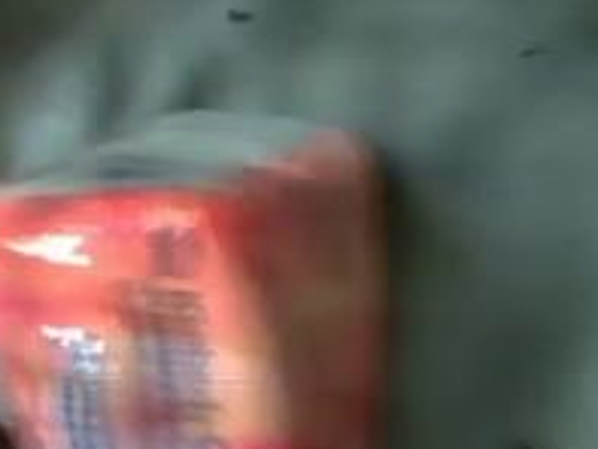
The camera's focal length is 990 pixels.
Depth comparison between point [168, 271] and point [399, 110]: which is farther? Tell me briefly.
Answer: When point [168, 271] and point [399, 110] are compared by camera distance, the farther is point [399, 110].
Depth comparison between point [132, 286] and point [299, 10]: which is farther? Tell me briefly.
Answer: When point [132, 286] and point [299, 10] are compared by camera distance, the farther is point [299, 10].
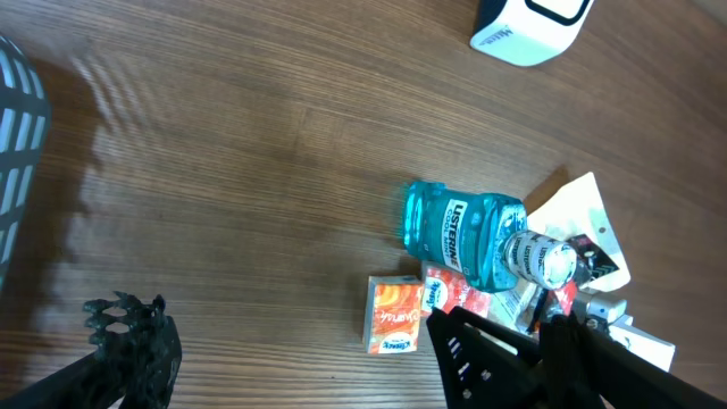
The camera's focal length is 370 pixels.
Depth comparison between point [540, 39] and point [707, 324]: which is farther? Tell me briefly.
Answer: When point [540, 39] and point [707, 324] are compared by camera distance, the farther is point [707, 324].
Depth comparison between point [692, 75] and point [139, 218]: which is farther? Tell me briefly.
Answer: When point [692, 75] and point [139, 218] are compared by camera distance, the farther is point [692, 75].
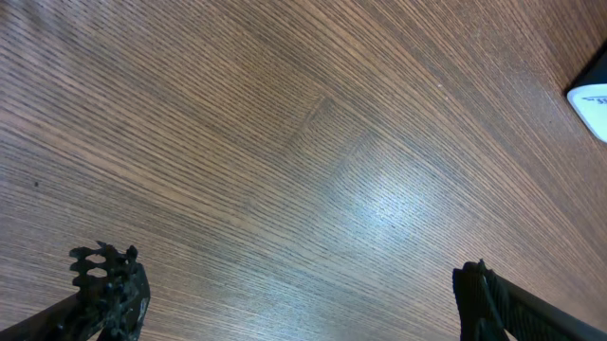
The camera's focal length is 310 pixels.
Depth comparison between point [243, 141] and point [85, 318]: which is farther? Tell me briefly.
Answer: When point [243, 141] and point [85, 318] are compared by camera distance, the farther is point [243, 141].
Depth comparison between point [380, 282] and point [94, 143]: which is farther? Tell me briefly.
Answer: When point [380, 282] and point [94, 143] are compared by camera distance, the farther is point [380, 282].
